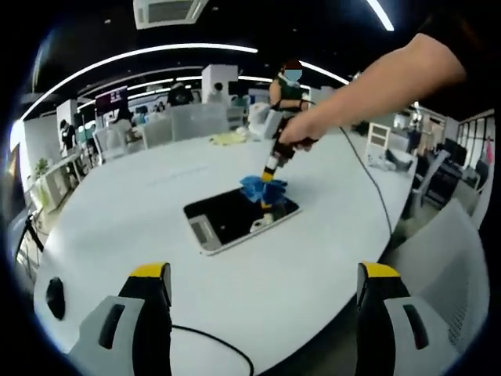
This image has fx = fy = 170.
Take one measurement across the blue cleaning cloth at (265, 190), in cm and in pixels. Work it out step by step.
True size ≈ 11.0 cm
Edge pixels: (242, 187), (283, 193)
Size in pixels = √((283 - 242)² + (193 - 187)²) = 41 px
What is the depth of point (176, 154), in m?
0.762
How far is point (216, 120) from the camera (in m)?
1.169
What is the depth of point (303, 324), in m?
0.155
